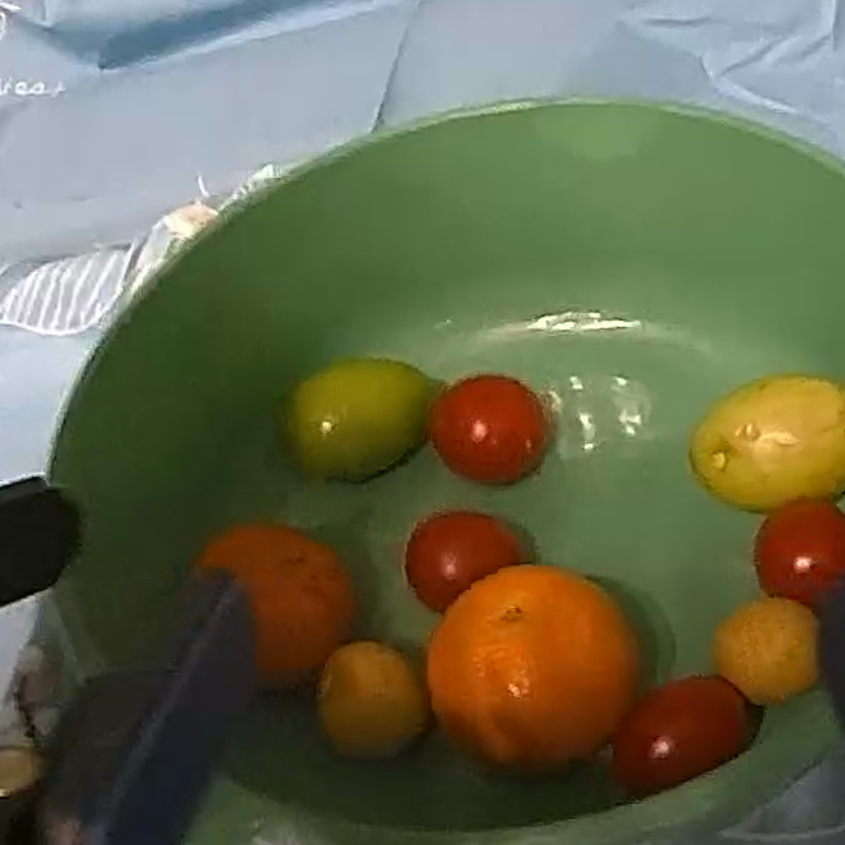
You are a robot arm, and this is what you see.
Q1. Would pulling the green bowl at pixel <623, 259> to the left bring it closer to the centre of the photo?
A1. yes

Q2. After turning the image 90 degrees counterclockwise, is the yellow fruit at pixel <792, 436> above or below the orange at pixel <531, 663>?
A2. above

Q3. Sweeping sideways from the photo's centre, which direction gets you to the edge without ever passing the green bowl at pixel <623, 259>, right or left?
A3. left

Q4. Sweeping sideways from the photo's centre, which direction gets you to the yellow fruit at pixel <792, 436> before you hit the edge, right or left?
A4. right

